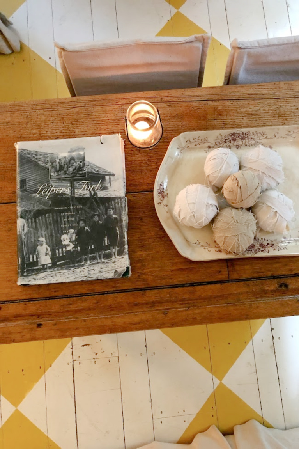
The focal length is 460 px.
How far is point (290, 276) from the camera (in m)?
0.913
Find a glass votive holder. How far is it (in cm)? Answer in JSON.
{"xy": [143, 125], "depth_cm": 94.8}
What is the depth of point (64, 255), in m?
0.905
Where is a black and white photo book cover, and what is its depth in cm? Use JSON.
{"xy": [71, 210], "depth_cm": 92.0}
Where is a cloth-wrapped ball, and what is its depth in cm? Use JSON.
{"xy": [234, 229], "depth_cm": 84.6}
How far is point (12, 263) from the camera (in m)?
0.912
